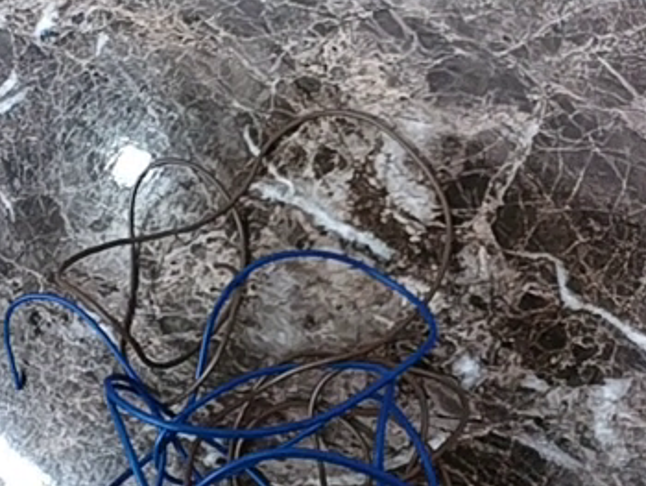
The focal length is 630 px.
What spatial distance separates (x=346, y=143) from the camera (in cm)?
19.1

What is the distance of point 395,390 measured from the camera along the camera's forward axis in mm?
174

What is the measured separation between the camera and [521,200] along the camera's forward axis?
0.18 metres

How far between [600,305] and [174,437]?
5.18 inches

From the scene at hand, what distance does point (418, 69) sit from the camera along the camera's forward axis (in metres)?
0.19

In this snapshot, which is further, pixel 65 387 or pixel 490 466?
pixel 65 387

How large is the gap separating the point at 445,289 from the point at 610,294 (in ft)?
0.16

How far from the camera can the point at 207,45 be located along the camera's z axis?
0.20m

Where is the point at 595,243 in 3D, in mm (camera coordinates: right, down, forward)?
(79, 0, 173)

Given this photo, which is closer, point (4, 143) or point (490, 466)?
point (490, 466)

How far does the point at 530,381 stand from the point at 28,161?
7.15 inches

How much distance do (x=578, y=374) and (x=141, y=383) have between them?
0.427ft

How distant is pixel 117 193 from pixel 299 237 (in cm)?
6.4

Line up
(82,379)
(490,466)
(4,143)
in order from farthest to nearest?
1. (4,143)
2. (82,379)
3. (490,466)

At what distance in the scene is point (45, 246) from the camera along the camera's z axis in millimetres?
201

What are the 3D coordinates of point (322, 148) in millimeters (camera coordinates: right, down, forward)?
(0, -29, 192)

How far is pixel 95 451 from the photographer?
18.5 centimetres

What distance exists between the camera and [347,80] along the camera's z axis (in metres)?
0.20

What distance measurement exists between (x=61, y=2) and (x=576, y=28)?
188 millimetres

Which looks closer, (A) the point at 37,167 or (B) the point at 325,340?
(B) the point at 325,340

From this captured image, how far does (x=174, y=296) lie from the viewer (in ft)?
0.62

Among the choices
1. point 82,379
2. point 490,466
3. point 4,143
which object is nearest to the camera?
point 490,466

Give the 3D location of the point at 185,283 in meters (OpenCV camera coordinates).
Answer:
(-0.042, 0.012, 0.191)
